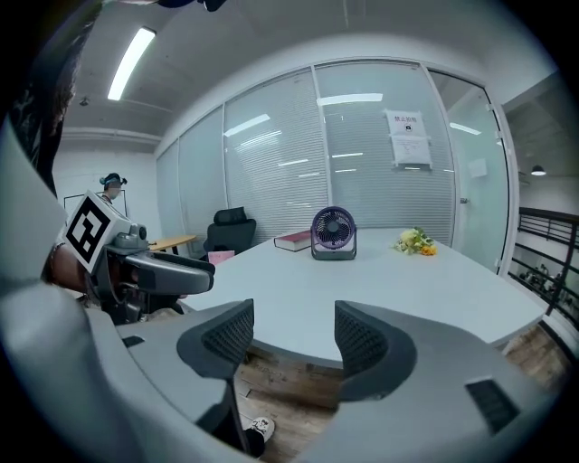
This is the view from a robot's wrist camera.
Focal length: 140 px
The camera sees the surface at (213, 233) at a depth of 128.0cm.
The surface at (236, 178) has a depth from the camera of 136.2cm.
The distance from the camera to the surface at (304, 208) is 116.9cm.
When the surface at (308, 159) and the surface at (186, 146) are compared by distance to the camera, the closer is the surface at (308, 159).
